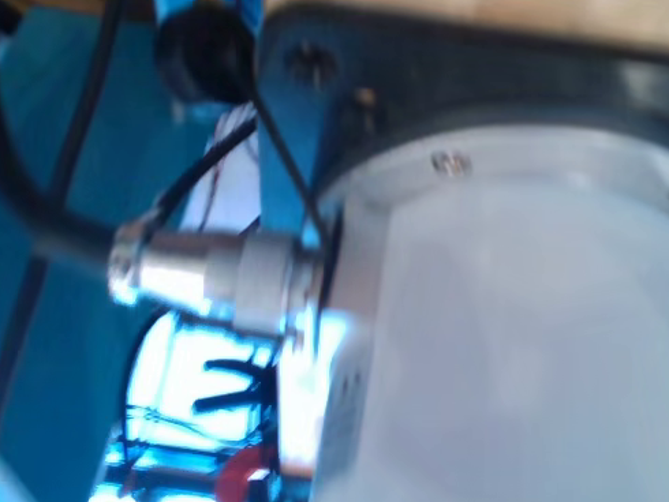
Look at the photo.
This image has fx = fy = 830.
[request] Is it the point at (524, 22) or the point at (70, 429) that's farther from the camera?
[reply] That's the point at (70, 429).
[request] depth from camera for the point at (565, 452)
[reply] Around 14.6cm.
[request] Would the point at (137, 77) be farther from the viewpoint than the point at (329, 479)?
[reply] yes
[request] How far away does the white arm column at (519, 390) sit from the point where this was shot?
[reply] It's roughly 15.3cm from the lens.
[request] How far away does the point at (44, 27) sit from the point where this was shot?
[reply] It's roughly 134.1cm from the lens.
